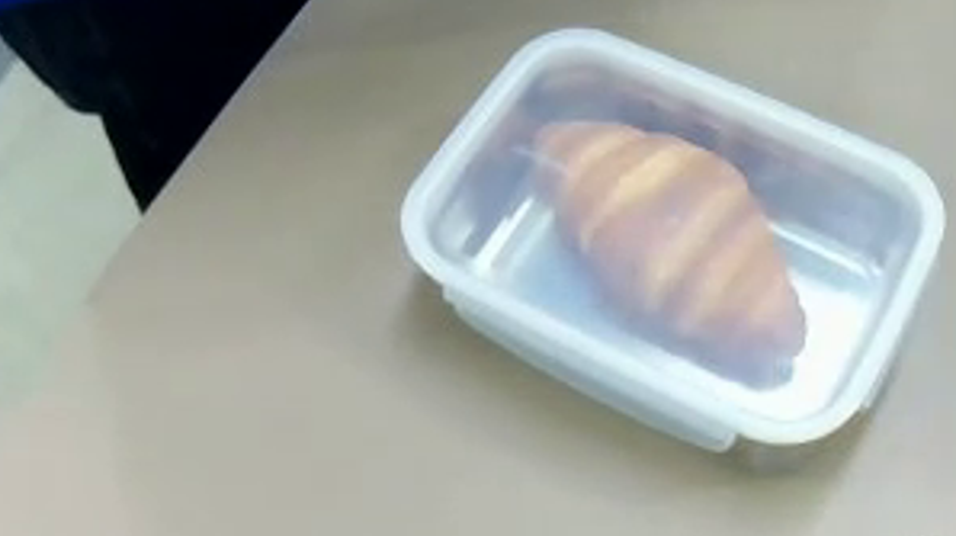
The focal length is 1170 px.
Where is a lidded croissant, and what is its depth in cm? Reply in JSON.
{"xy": [665, 239], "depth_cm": 45.9}
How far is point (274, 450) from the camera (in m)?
0.463
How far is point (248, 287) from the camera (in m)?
0.503
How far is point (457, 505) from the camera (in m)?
0.448
